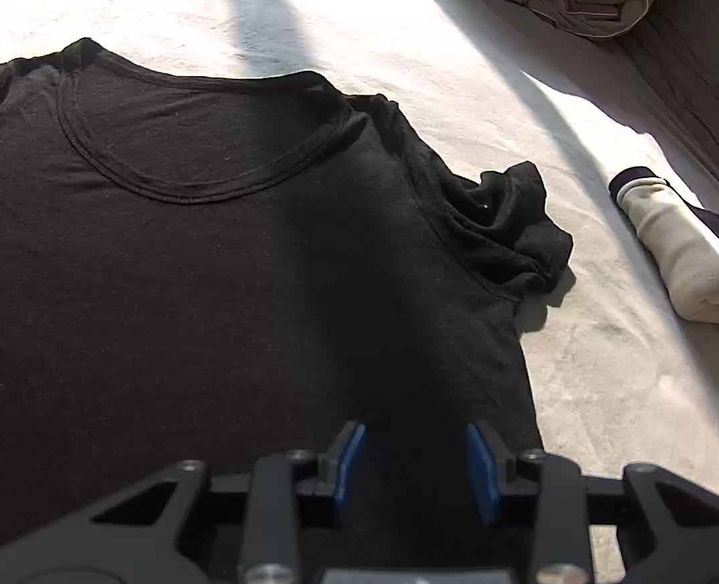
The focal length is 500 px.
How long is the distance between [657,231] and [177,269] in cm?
40.3

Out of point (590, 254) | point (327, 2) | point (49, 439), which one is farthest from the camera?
point (327, 2)

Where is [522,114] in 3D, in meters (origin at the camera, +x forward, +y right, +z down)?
(0.488, 0.169, -0.191)

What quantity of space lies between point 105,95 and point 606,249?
0.418 metres

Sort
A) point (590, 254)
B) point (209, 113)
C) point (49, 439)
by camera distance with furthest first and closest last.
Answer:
point (590, 254), point (209, 113), point (49, 439)

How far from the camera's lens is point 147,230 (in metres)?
0.249

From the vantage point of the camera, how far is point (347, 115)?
1.210 ft

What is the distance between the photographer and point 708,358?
371 mm

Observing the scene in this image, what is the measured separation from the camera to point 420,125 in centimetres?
40.1

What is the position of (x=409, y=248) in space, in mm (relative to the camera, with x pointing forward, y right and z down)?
(308, 31, -27)

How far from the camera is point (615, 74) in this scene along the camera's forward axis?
744 millimetres

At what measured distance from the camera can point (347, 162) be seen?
338 mm

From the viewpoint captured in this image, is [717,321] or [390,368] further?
[717,321]

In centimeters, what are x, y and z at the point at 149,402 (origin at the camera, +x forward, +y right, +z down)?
(19.9, -9.2, 4.6)

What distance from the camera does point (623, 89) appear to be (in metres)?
0.709

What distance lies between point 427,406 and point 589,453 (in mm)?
110

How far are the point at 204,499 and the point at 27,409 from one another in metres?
0.138

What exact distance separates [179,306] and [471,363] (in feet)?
0.519

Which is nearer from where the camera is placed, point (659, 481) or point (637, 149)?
point (659, 481)

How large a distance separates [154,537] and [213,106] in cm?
31.6

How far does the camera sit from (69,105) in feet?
0.904

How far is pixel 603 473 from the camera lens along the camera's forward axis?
0.256 meters

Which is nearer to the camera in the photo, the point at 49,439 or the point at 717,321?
the point at 49,439
